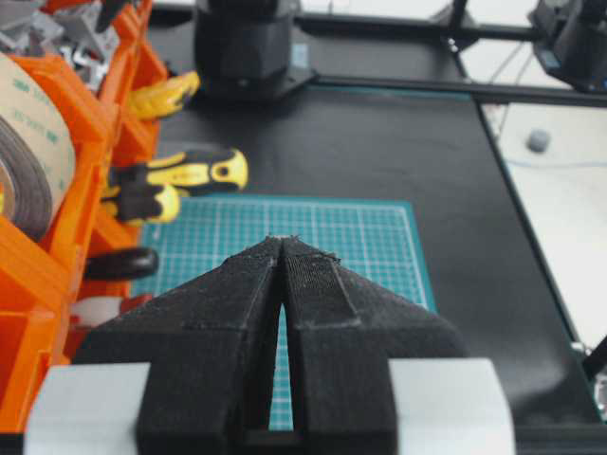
**Question:** how far away is point [301, 32] from the camera in this shot
**Answer:** 876 mm

**Question:** how far away is point [430, 384] from the camera in this shot
**Answer:** 68 mm

**Question:** how far away is point [324, 245] from the camera in this shot
**Answer:** 616 mm

**Question:** how far away is point [329, 390] from the camera in this shot
**Answer:** 68 mm

**Question:** how far away is point [473, 320] from the camera in this shot
**Answer:** 569 mm

**Question:** how far away is point [20, 342] from the camera in this shot
**Answer:** 243 mm

**Question:** please estimate depth for point [438, 177]
**Answer:** 709 mm

